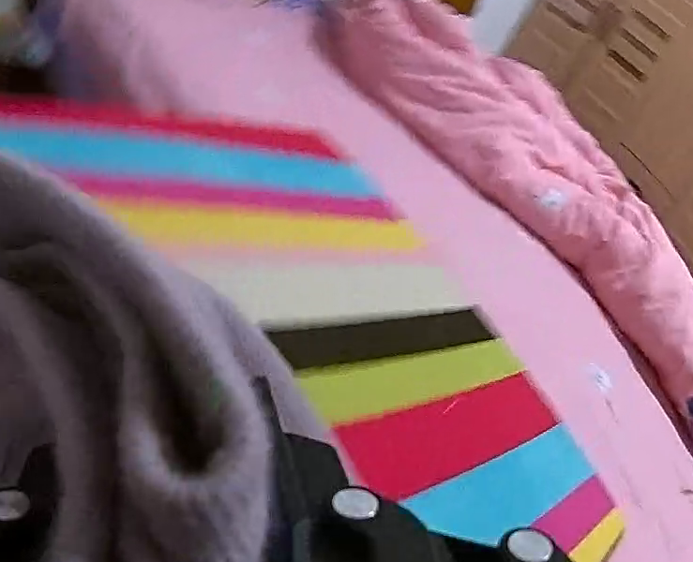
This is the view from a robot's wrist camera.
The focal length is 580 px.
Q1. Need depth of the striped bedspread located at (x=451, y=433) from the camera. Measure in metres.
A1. 0.442

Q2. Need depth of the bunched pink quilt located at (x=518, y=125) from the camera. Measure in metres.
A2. 1.218

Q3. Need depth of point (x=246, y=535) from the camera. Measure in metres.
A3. 0.077

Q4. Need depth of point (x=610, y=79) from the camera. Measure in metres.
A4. 2.519

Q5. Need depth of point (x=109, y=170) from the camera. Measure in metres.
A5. 0.450

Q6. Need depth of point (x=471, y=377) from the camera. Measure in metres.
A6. 0.510

